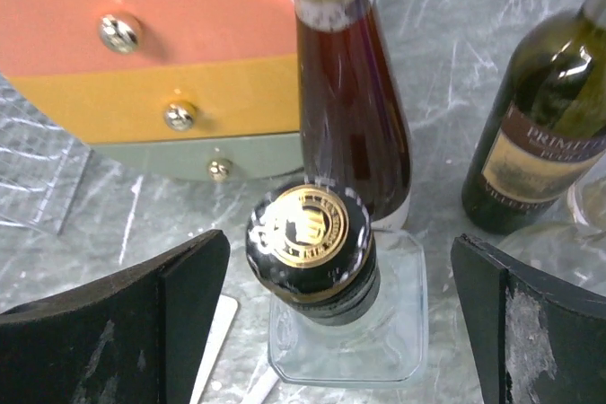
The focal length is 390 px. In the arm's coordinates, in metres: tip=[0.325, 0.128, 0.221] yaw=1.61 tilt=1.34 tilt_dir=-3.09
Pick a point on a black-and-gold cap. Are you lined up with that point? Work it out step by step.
Black-and-gold cap: at (311, 236)
Going straight down, the gripper lands at: (339, 242)
Error right in the image: about -0.002 m
Error up in the image: about -0.015 m
Image right, in the arm's axes = (cos(yaw), sin(yaw)) = (cos(1.61), sin(1.61)) = (-0.039, 0.999)
Image up, in the arm's axes = (-sin(yaw), cos(yaw)) = (-0.999, -0.039)
Move = error right * image right + error up * image up = -0.002 * (-0.039, 0.999) + (-0.015) * (-0.999, -0.039) = (0.015, -0.001) m
New position = tip + move = (0.325, 0.128) + (0.015, -0.001) = (0.340, 0.127) m
Length of the move = sqrt(0.015^2 + (-0.001)^2) = 0.015 m
Lined up (within 0.02 m)? 0.015 < 0.02, so yes
